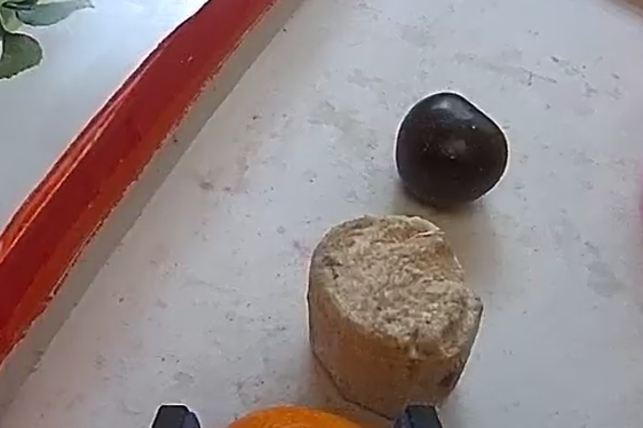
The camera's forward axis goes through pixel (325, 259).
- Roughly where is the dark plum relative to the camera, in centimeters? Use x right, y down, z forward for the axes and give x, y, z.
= (3.6, -2.2, 16.3)
